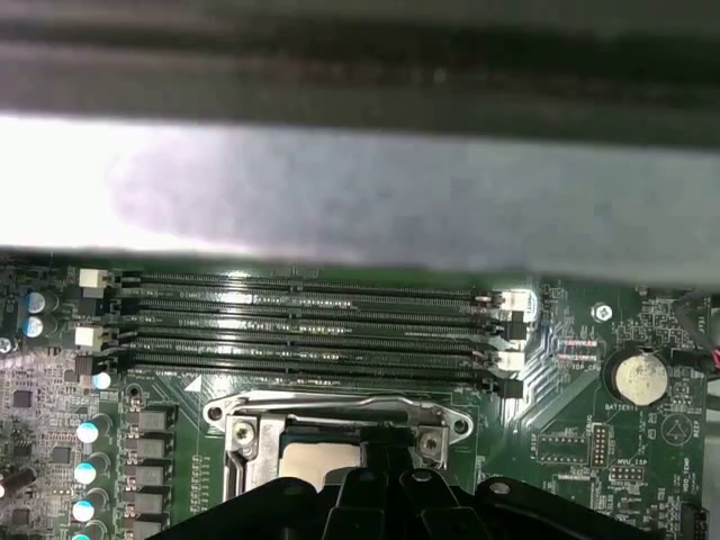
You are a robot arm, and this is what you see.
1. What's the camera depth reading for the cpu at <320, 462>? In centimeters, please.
16.5
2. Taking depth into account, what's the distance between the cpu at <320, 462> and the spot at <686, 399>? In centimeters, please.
14.6
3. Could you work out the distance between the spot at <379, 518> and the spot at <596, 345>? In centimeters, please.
12.4
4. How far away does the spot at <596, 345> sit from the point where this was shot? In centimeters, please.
17.4
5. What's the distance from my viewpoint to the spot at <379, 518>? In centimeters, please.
9.2
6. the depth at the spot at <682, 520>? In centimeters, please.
17.4
